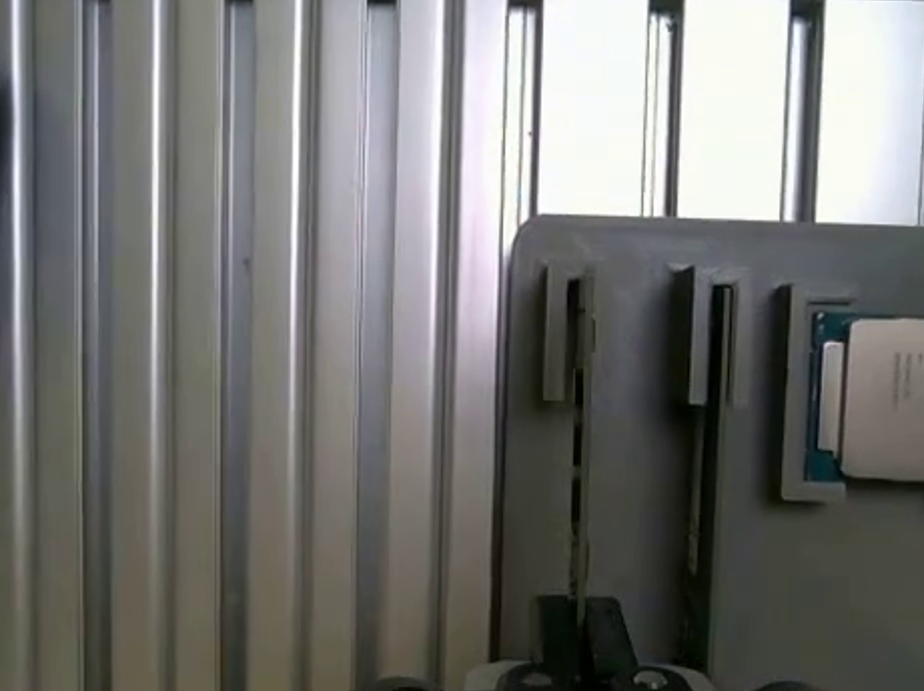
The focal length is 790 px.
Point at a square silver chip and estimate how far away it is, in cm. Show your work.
Position in the image: (914, 409)
Edges: (909, 482), (921, 318)
Apparent size = √((921 − 909)² + (482 − 318)²) = 164 px
Actual size ≈ 4.3 cm
Depth = focal length × actual size ÷ apparent size = 790 × 4.3 ÷ 164 = 20.7 cm
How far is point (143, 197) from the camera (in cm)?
22.3
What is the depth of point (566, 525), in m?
0.222
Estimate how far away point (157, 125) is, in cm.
22.2
